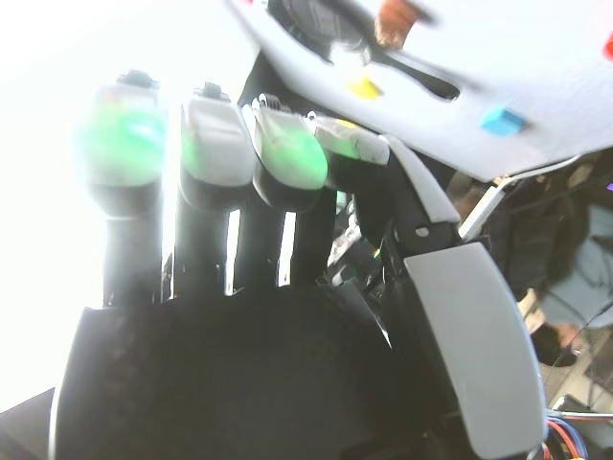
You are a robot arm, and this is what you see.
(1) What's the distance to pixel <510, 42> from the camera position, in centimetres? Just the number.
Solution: 29.2
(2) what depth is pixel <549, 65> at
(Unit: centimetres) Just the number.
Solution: 29.8
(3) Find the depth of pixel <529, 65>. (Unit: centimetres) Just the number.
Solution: 31.2
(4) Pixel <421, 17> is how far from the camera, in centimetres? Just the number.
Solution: 32.5
